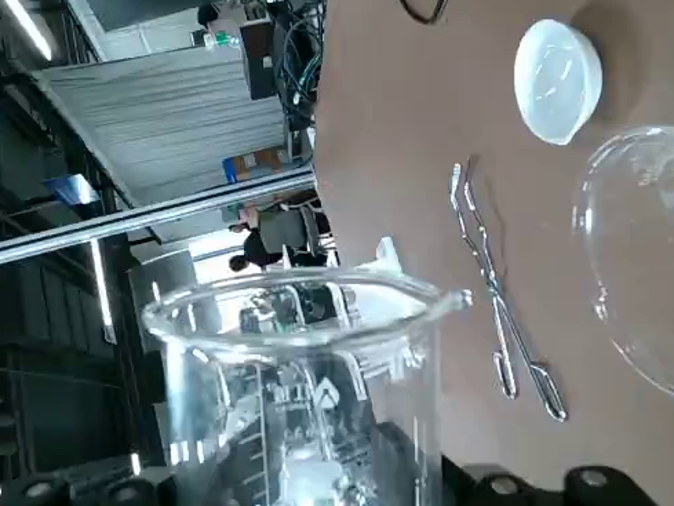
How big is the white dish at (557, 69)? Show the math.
Real size ≈ 6.4 cm
Edges: (558, 22), (558, 144)
Apparent size = 144 - 22 = 122 px
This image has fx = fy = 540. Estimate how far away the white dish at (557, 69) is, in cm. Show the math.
Distance = focal length * real size / apparent size = 540 * 6.4 / 122 = 28.3 cm
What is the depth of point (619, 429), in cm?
35.7
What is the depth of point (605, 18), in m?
0.275
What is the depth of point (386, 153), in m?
0.715
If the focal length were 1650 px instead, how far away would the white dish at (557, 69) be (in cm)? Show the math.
Distance = focal length * real size / apparent size = 1650 * 6.4 / 122 = 86.6 cm
